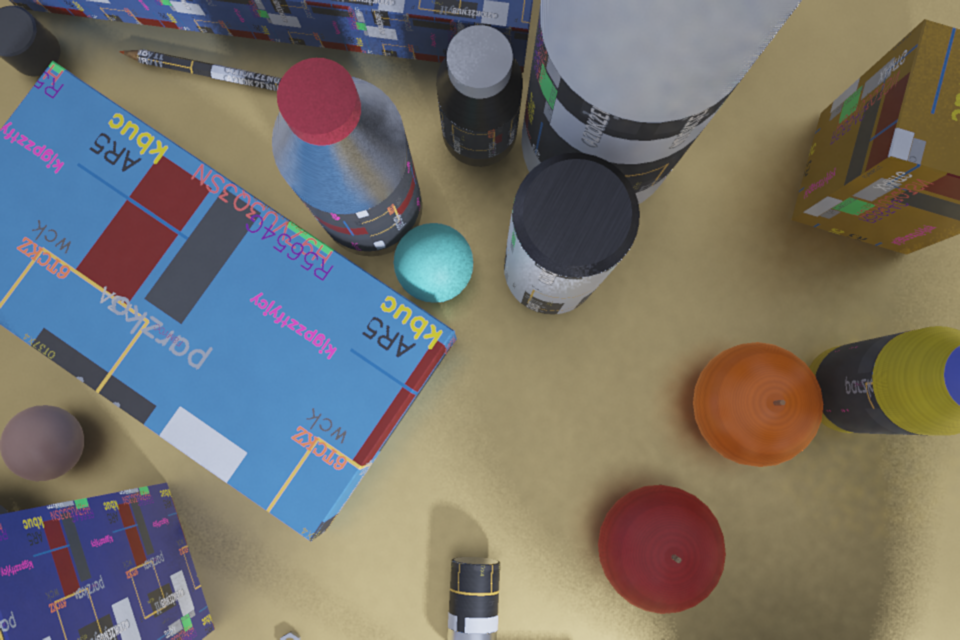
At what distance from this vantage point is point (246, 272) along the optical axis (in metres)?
0.446

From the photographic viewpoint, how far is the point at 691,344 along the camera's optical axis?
0.490 meters

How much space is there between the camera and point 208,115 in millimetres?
505

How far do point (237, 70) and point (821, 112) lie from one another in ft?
1.097

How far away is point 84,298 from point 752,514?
0.369 meters

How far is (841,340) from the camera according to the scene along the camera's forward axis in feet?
1.607

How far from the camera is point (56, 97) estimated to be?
456mm

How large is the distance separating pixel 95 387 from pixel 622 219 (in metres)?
0.273

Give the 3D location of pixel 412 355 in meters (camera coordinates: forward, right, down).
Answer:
(0.441, -0.034, 0.018)

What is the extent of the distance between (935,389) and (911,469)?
137mm

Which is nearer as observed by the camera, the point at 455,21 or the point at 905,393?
the point at 905,393

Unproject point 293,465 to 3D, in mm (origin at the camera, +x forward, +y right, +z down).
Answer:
(435, -92, 72)

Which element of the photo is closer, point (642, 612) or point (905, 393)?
point (905, 393)

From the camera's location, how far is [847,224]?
47.6 cm

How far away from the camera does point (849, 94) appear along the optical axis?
461 millimetres

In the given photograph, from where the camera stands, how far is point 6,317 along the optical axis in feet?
1.453

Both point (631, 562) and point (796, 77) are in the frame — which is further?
point (796, 77)
